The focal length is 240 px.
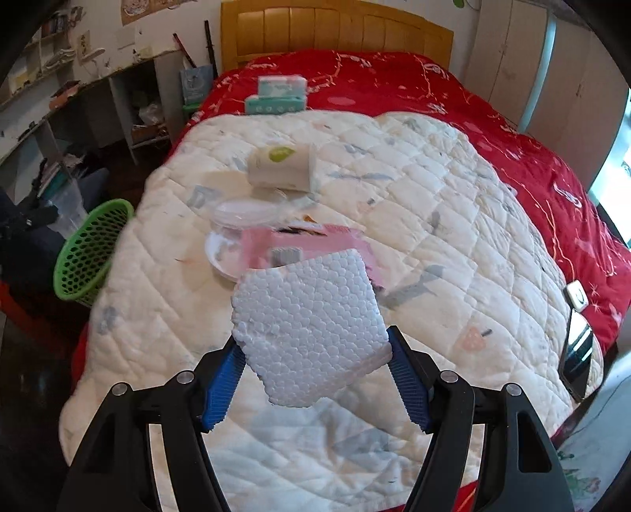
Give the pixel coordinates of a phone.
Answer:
[578, 354]

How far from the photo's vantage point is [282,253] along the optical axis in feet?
0.676

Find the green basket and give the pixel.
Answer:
[91,252]

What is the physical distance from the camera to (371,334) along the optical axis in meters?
0.099

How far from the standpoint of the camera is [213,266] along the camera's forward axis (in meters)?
0.211

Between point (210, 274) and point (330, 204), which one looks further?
point (330, 204)

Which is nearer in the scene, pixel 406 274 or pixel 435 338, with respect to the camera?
pixel 435 338

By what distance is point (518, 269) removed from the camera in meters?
0.268

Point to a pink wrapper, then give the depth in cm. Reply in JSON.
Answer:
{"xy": [308, 244], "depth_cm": 21.8}

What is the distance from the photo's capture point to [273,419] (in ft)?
0.493

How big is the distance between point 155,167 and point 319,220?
1.584 m

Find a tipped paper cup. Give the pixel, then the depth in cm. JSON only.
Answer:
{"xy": [282, 165], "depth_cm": 27.1}

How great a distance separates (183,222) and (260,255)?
0.418 ft

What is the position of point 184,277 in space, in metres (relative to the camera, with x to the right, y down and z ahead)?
(-0.127, 0.010, 0.213)

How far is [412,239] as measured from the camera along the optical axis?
278mm

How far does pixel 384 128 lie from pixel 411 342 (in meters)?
0.509

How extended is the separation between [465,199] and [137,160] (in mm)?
1926

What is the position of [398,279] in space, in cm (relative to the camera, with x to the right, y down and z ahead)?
(8.4, 1.1, 23.3)

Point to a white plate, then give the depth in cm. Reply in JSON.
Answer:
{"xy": [223, 256], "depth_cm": 22.4}

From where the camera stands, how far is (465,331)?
0.615 feet

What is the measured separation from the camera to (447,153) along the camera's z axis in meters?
0.479

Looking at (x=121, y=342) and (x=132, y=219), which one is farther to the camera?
(x=132, y=219)

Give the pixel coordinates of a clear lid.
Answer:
[245,212]
